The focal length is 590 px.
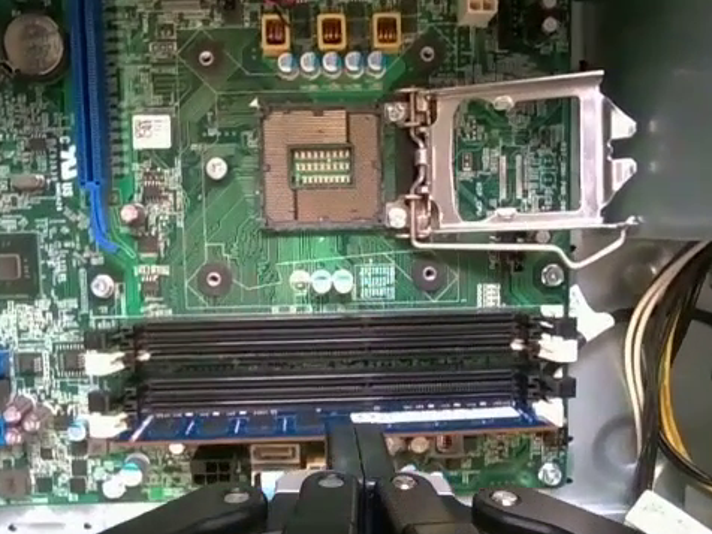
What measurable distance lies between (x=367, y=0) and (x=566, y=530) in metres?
0.171

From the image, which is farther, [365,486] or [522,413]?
[522,413]

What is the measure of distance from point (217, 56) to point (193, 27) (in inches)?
0.49

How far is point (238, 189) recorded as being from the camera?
20.2 cm

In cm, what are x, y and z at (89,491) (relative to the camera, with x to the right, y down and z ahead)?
(-9.7, 8.1, 20.5)

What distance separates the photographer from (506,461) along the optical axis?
0.712 feet

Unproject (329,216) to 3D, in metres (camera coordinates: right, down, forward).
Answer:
(-0.009, -0.017, 0.203)

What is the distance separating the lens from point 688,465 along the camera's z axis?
8.42 inches

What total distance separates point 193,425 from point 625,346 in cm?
15.5

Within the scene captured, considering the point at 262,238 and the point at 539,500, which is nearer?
the point at 539,500

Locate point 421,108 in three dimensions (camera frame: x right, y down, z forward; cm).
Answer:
(2.1, -5.3, 20.0)

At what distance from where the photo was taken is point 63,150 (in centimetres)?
19.6

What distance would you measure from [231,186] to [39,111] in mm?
70

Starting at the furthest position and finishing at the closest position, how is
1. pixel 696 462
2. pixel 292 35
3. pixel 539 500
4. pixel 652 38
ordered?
pixel 696 462, pixel 292 35, pixel 652 38, pixel 539 500

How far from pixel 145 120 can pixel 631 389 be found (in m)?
0.201

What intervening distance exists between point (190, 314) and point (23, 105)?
9.2cm

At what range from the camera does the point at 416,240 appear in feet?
0.680

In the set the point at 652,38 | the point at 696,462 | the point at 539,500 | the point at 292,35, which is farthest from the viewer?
the point at 696,462

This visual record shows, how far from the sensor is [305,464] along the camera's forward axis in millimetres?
201

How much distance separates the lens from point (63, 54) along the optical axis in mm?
190

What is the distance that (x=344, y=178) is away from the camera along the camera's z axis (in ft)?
0.667

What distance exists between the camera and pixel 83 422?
201mm

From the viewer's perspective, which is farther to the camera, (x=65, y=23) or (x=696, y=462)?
(x=696, y=462)
